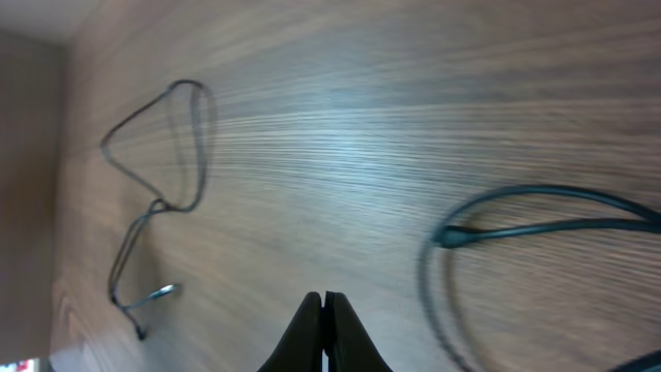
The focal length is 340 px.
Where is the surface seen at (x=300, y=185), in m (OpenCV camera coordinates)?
(-0.019, 0.000, 0.233)

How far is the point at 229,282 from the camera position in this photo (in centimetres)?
28.9

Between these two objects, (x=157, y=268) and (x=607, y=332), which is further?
(x=157, y=268)

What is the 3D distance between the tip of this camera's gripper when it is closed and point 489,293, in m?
0.09

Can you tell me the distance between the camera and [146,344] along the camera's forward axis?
41.4 cm

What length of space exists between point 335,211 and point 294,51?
0.12 meters

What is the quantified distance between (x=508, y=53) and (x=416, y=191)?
0.07 m

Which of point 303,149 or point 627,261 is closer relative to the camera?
point 627,261

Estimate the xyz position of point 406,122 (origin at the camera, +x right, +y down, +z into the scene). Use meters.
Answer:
(0.042, -0.033, 0.179)

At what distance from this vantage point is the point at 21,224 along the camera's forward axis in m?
0.80

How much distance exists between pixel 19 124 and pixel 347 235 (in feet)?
3.11

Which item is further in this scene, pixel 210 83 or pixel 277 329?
pixel 210 83

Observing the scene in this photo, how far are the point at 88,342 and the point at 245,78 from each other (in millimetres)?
607

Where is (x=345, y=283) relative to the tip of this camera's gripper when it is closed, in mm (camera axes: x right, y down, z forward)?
(11, 25, 109)

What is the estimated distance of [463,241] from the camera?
0.16 meters

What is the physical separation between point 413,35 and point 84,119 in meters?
0.71

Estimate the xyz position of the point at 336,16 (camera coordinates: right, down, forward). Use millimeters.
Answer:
(6, -109, 215)

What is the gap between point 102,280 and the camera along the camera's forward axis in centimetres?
54.5

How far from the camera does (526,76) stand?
14.1 cm

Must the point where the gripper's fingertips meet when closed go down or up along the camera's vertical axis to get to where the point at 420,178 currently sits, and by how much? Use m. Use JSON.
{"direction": "up", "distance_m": 0.038}

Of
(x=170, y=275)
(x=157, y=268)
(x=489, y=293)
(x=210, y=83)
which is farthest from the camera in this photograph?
(x=157, y=268)

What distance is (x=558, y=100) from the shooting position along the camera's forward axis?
13.3 centimetres

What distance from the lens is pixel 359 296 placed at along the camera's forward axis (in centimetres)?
19.6

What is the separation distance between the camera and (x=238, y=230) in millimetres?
283

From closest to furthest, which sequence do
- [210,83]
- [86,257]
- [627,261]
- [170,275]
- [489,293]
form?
[627,261] → [489,293] → [210,83] → [170,275] → [86,257]

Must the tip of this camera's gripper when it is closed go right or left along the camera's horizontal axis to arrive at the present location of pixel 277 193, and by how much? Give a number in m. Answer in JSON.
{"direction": "left", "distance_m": 0.037}

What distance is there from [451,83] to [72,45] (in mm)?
889
